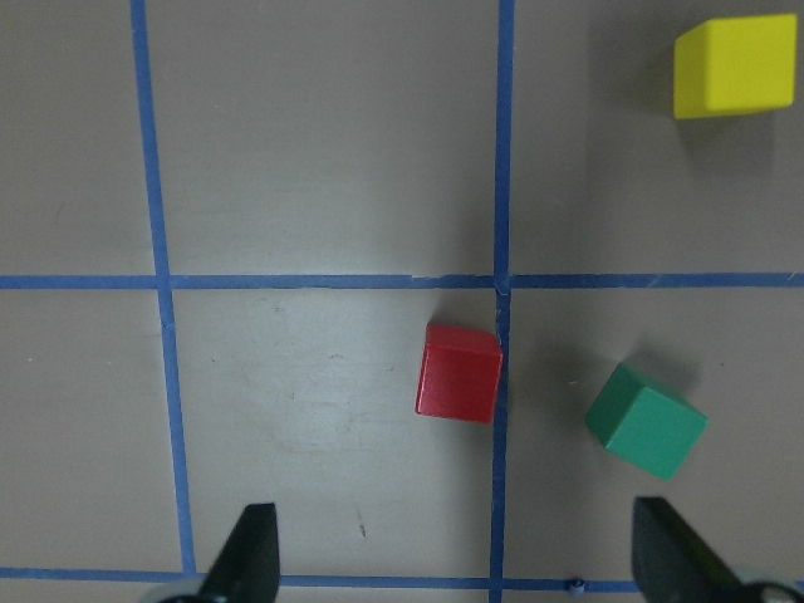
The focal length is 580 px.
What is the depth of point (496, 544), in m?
0.45
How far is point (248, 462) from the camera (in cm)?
43.6
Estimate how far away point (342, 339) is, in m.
0.41
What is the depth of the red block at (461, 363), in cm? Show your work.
Real span ≈ 6.0 cm
Edges: (454, 418), (467, 329)
Apparent span = √((467 - 454)² + (418 - 329)²) = 90 px
Depth = focal length · real span / apparent span = 580 · 6.0 / 90 = 38.7 cm
